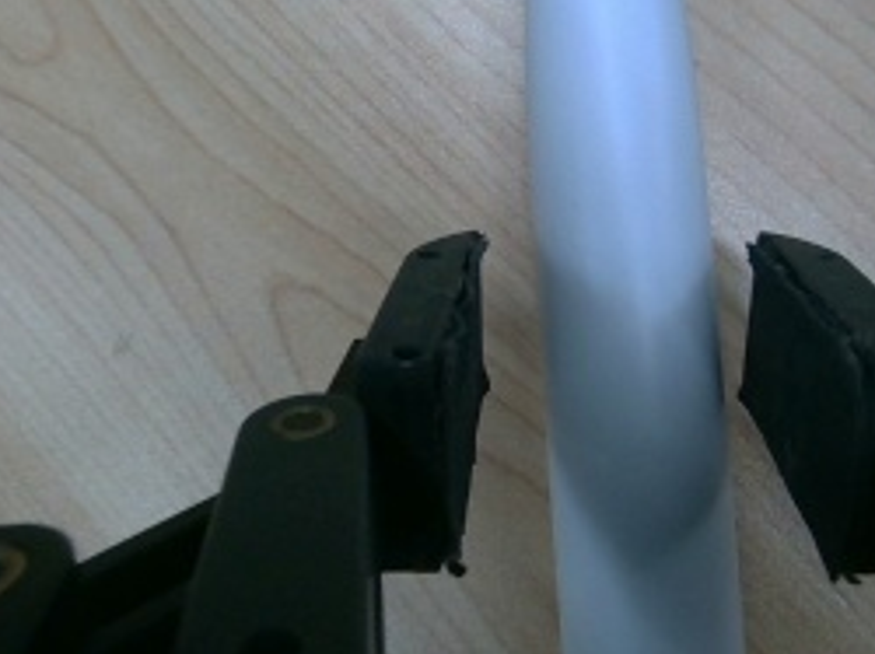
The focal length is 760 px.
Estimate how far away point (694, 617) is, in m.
0.09
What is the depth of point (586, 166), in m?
0.11
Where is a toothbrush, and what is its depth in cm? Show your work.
Pixel: (638, 459)
Edges: (539, 251), (707, 240)
Size in pixels = √((707 - 539)² + (251 - 240)²) = 168 px
True size ≈ 2.0 cm
Distance from the camera = focal length · true size / size in pixels = 760 · 2.0 / 168 = 9.0 cm
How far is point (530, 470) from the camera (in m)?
0.12
